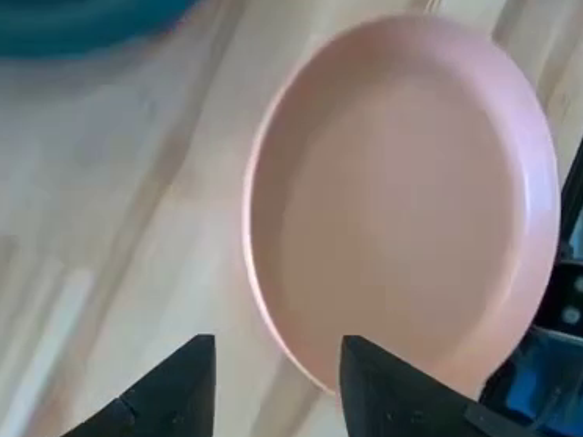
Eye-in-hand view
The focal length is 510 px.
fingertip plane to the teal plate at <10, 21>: 8.5 cm
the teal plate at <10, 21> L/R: left
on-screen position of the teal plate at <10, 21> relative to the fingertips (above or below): above
